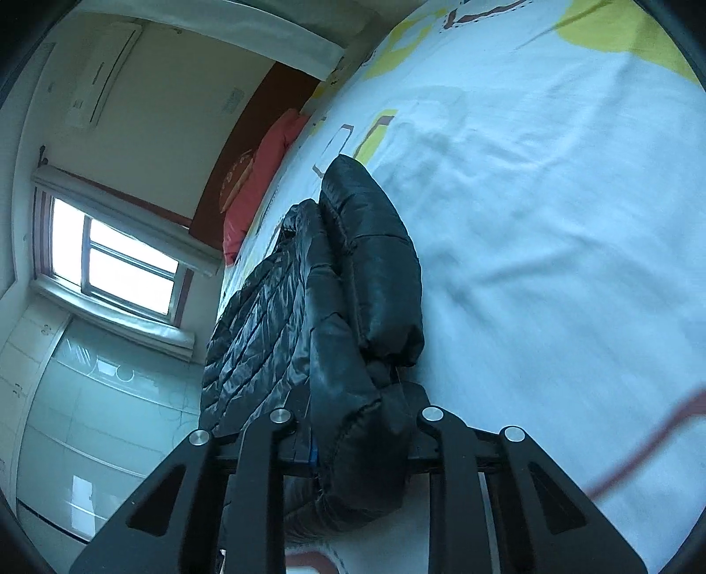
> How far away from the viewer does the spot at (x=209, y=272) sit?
177.3 centimetres
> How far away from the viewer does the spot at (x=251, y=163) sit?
120.9 centimetres
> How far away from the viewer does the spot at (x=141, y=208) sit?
144.7 centimetres
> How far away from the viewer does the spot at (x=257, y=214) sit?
115.9 centimetres
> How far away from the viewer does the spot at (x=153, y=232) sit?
150.5 centimetres
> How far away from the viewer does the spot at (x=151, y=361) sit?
198.3 centimetres
